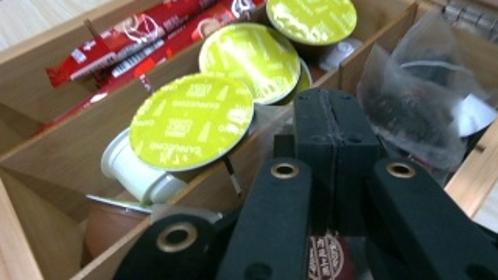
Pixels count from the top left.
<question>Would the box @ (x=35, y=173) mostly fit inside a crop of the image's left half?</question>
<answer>yes</answer>
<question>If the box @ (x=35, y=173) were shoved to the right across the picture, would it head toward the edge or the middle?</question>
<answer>the middle</answer>
